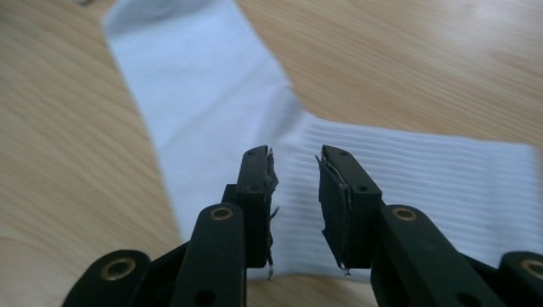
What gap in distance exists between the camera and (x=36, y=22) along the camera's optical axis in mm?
197

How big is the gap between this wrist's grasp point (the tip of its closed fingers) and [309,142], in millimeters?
36

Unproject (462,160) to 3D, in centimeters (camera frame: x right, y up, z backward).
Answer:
(9.3, -0.4, -13.4)

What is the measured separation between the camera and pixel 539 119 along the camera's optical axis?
0.455ft

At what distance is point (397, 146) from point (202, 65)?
0.392 feet

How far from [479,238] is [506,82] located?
8.7 cm

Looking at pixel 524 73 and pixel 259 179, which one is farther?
pixel 524 73

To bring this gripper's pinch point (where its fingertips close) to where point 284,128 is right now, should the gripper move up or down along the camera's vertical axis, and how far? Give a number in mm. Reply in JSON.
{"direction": "up", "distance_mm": 20}

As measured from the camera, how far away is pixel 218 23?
0.594 ft

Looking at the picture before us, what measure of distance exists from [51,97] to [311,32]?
0.165 metres

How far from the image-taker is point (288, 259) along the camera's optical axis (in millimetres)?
124

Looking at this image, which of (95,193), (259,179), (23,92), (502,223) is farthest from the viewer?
(23,92)

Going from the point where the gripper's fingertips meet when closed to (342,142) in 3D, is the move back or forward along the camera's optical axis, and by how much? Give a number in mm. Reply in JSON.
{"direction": "forward", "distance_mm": 30}

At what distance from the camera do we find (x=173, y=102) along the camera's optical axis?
0.160 meters

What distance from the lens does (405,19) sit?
0.170 meters

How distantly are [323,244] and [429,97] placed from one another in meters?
0.097

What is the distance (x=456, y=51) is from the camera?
158 millimetres

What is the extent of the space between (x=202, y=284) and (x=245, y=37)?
158mm

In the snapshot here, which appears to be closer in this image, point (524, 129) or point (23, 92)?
point (524, 129)

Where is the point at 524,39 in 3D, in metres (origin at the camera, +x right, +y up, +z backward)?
(0.144, 0.065, -0.157)

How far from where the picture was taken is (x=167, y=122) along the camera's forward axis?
0.156 meters

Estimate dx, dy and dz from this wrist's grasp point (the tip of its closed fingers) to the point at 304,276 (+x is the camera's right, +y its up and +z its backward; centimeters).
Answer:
(0.6, -4.7, -0.8)

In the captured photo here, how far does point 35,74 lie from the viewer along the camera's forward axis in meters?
0.178

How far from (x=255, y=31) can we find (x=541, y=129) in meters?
0.162

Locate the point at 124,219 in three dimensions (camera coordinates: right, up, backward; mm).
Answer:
(-72, -33, -137)

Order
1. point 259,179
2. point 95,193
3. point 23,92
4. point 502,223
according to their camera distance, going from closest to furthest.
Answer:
1. point 259,179
2. point 502,223
3. point 95,193
4. point 23,92

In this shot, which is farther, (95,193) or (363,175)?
(95,193)
